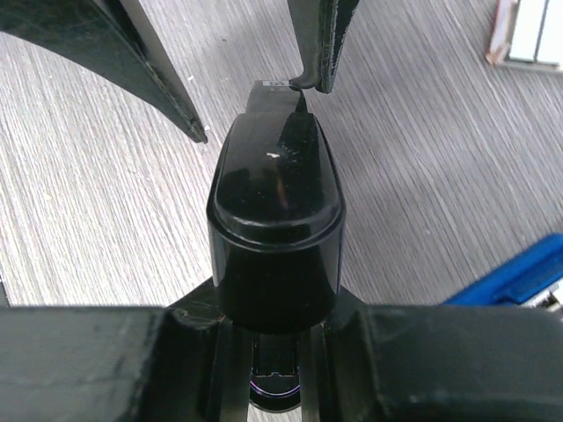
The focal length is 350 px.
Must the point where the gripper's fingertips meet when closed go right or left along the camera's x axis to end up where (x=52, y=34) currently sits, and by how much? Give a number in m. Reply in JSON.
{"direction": "left", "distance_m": 0.053}

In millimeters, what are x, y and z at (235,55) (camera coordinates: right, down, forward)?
(-30, -97, 215)

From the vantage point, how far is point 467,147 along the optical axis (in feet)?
0.627

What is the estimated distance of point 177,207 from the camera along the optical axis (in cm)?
21.5

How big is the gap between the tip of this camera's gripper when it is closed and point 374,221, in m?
0.074

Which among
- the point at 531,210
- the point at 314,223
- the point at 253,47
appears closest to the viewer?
the point at 314,223

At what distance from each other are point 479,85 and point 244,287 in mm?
192

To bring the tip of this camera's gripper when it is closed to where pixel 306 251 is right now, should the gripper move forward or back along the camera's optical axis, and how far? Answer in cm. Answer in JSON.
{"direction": "back", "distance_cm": 8.7}

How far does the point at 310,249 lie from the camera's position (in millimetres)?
62

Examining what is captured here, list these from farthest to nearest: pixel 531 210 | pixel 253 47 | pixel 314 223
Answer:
pixel 253 47
pixel 531 210
pixel 314 223

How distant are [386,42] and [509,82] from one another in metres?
0.072

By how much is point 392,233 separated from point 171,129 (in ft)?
0.493

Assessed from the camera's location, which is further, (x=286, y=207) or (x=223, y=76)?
(x=223, y=76)

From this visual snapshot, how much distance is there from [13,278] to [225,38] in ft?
0.700

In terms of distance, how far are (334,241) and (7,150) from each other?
26.9 cm

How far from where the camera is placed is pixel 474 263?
0.188 metres

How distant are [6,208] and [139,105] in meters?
0.118

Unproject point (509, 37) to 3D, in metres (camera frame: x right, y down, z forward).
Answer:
(0.124, -0.094, 0.186)

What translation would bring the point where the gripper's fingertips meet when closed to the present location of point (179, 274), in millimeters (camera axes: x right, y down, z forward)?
(-61, 22, 63)

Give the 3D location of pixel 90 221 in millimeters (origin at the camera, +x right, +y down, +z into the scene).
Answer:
(-126, 7, 224)

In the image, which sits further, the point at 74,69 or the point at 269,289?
the point at 74,69

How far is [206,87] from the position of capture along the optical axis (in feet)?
0.712

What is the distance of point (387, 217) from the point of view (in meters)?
0.196

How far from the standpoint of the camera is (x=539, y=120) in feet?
0.611

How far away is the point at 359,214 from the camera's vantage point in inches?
7.81

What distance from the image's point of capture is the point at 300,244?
0.203ft

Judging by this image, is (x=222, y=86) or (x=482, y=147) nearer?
(x=482, y=147)
